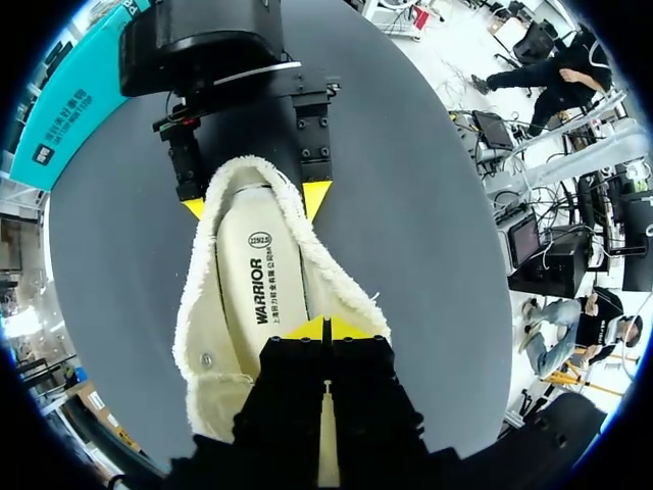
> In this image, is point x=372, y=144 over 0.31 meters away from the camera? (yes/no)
No.
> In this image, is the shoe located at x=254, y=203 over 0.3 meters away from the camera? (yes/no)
No.
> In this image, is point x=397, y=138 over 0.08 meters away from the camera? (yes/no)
Yes.
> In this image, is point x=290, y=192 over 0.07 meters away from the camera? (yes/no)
Yes.
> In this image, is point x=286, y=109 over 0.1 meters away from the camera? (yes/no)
Yes.
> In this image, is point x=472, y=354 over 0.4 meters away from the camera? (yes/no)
No.
